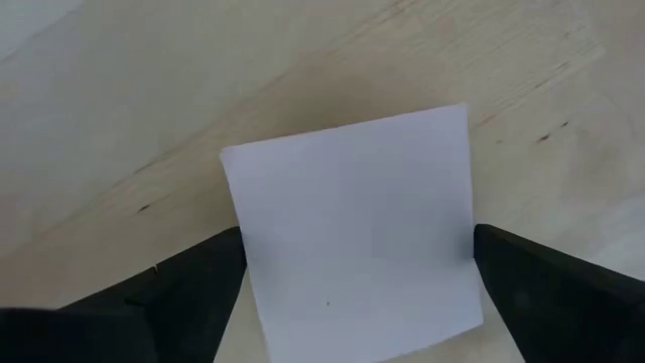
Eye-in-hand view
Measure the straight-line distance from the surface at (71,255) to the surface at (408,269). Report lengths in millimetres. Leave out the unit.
108
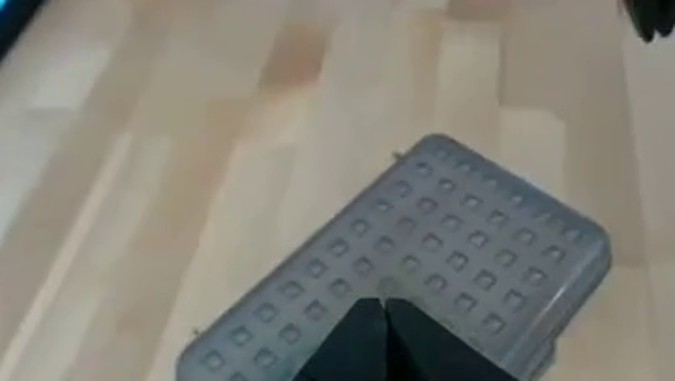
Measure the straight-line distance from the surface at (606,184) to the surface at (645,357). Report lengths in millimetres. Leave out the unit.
124
